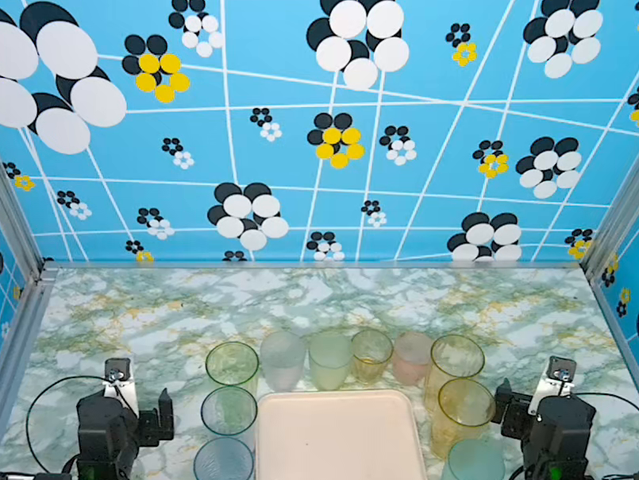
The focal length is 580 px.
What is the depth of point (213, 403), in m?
0.887
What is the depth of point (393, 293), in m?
1.178
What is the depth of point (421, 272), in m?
1.222
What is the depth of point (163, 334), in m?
1.117
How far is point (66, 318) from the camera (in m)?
1.150
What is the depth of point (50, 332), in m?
1.125
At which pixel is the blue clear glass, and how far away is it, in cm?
(225, 463), 86.4 cm
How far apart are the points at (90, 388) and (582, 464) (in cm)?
78.4
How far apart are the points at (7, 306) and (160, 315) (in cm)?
32.4
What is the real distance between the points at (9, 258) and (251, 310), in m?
0.509
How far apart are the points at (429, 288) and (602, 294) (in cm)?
38.5
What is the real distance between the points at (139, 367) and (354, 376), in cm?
39.2
